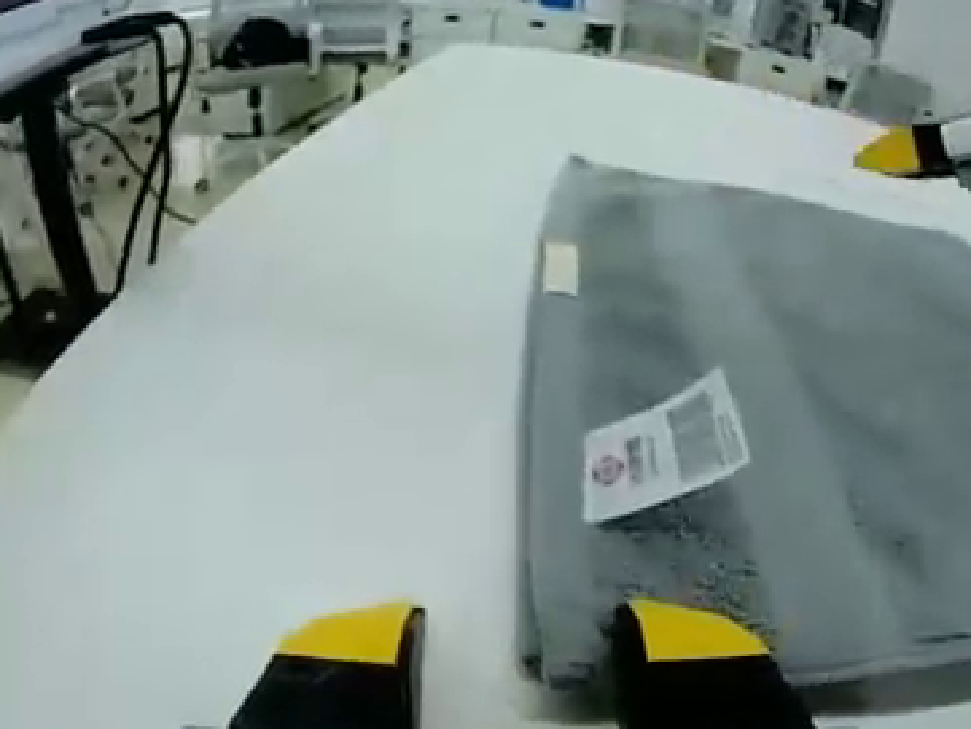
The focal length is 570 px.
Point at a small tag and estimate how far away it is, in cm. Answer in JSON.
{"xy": [665, 453], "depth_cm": 15.3}
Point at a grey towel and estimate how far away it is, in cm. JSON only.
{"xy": [948, 499], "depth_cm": 16.8}
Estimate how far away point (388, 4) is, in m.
2.41
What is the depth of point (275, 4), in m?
2.23
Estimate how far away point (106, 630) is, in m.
0.10
